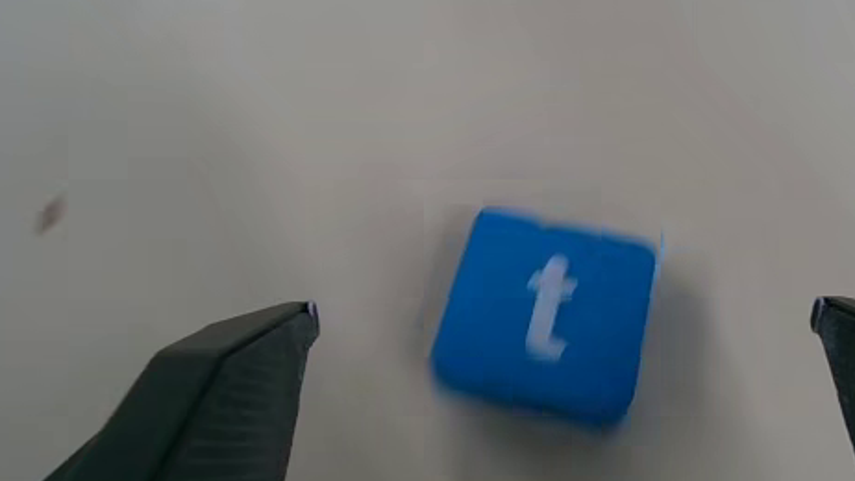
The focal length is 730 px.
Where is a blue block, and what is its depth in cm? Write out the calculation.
Position in the image: (548, 304)
Endpoints: (453, 290), (640, 341)
Span in the image = √((640 − 453)² + (341 − 290)²) = 194 px
Actual span ≈ 3.0 cm
Distance from the camera = focal length × actual span ÷ span in the image = 730 × 3.0 ÷ 194 = 11.3 cm
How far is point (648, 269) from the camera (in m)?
0.12
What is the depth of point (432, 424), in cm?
11.9
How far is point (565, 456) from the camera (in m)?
0.12
